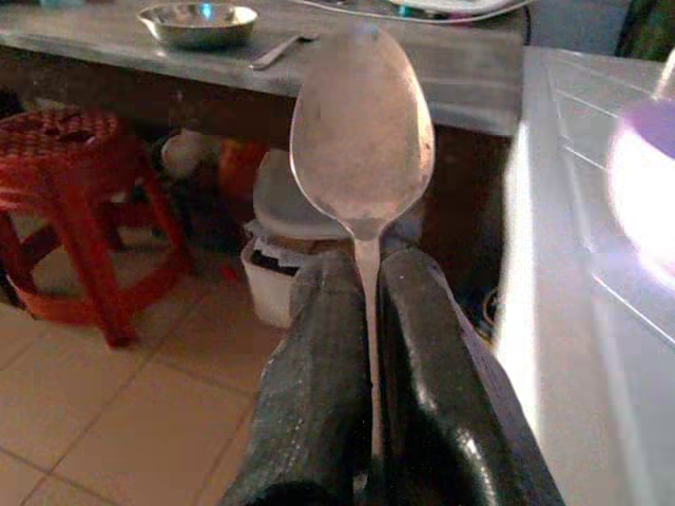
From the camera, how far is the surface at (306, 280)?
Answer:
84 millimeters
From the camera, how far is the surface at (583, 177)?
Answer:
304 millimeters
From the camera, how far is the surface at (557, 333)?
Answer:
178 millimeters
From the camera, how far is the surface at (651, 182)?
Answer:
175 millimeters
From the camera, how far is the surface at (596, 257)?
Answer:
222 millimeters
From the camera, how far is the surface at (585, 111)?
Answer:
430 millimeters
